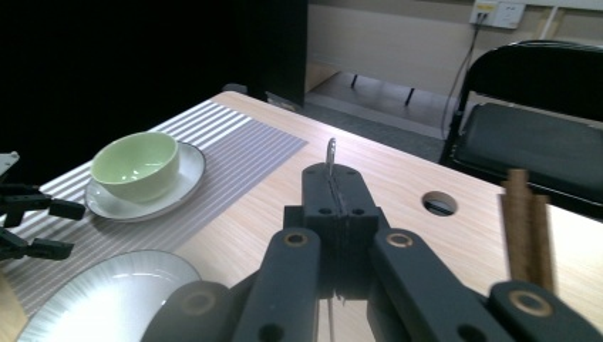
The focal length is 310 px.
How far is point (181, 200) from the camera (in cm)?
44.0
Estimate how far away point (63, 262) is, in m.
0.40
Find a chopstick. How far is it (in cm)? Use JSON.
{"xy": [524, 204], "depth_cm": 16.6}
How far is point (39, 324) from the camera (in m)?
0.31
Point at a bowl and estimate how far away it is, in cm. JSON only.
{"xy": [134, 167], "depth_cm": 49.7}
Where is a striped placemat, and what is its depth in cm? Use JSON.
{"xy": [245, 147], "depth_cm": 57.4}
